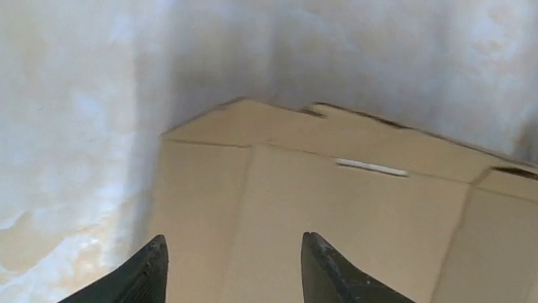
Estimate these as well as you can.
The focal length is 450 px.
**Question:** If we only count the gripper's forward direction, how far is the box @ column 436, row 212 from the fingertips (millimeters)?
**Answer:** About 114 mm, forward only.

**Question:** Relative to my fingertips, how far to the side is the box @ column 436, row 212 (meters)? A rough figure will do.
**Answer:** 0.15 m to the right, approximately.

